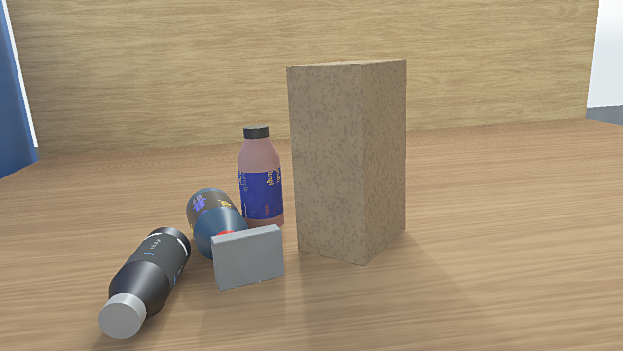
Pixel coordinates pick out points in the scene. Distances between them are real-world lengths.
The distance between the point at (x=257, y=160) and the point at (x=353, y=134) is 15 centimetres.
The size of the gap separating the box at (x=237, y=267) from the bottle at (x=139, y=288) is 3 centimetres.
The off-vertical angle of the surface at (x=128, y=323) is 0°.
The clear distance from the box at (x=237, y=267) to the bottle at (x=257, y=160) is 10 centimetres.
